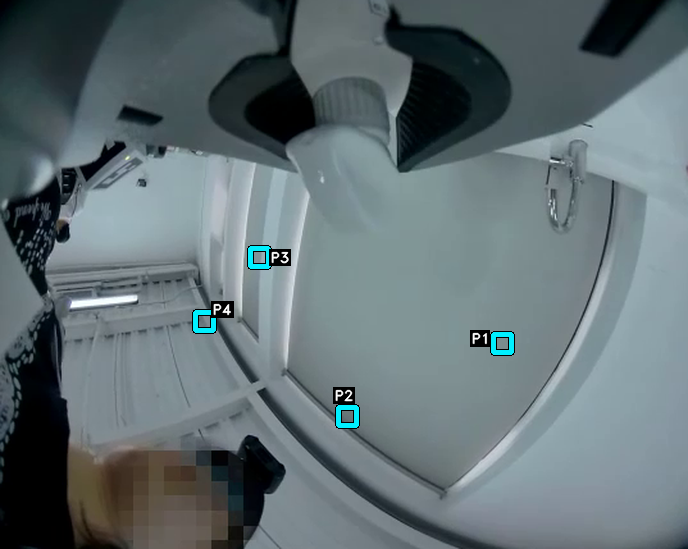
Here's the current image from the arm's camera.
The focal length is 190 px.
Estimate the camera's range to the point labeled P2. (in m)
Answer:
1.20 metres
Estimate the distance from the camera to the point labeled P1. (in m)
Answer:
0.60 metres
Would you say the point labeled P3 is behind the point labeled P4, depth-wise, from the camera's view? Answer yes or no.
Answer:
no
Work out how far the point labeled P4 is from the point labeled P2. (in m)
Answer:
2.30 metres
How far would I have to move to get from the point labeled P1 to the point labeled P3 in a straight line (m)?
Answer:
1.92 metres
